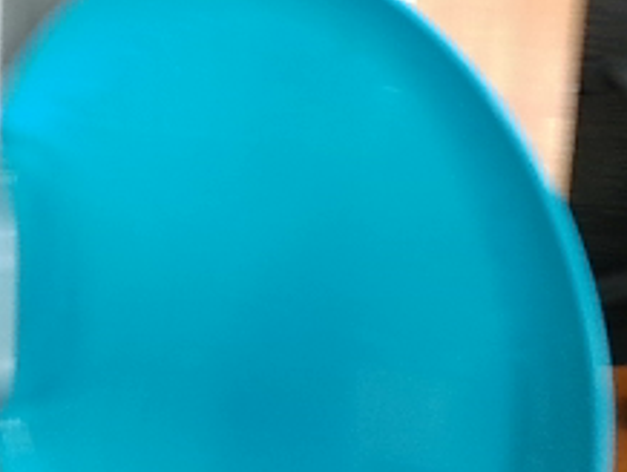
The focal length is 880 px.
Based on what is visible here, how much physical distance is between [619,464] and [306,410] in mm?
1445

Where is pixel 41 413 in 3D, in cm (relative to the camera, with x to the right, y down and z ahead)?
(-7.4, 4.8, 24.0)

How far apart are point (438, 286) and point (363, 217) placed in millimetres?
21

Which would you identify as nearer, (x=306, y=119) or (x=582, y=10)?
(x=306, y=119)

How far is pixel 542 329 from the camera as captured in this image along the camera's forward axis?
15.5 centimetres

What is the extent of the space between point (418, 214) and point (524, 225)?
0.080 ft

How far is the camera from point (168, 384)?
0.220 meters

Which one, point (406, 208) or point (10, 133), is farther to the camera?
point (10, 133)

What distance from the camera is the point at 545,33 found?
0.376 metres

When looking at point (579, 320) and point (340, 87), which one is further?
point (340, 87)

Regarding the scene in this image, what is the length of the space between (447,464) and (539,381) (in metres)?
0.028

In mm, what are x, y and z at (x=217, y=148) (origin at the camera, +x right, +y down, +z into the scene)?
(-22, -20, 201)

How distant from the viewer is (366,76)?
0.172 meters

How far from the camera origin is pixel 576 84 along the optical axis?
53.30 inches

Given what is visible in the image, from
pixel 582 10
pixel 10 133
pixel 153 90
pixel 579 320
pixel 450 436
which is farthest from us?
pixel 582 10

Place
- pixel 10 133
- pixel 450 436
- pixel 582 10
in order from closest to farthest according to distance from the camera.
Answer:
1. pixel 450 436
2. pixel 10 133
3. pixel 582 10

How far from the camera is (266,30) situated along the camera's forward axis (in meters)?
0.184

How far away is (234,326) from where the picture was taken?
8.12 inches

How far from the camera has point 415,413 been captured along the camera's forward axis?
0.579 ft

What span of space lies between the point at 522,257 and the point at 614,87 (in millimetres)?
1302

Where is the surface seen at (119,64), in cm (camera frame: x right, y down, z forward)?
(-4.7, -4.1, 20.9)

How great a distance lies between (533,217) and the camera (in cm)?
15.1

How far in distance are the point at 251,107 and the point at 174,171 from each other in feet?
0.096
